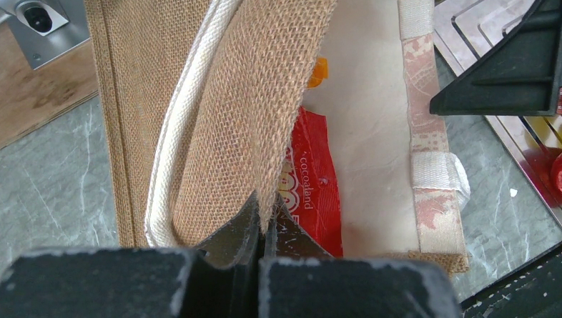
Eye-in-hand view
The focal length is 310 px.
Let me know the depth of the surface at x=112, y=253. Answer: approximately 3.4 cm
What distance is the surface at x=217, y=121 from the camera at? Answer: approximately 14.3 cm
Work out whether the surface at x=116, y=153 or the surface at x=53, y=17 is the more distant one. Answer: the surface at x=53, y=17
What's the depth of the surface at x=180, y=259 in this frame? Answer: approximately 3.4 cm
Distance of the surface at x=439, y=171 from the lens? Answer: approximately 25.4 cm
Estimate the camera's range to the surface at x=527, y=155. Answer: approximately 35.7 cm
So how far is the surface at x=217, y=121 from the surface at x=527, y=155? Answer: approximately 38.4 cm
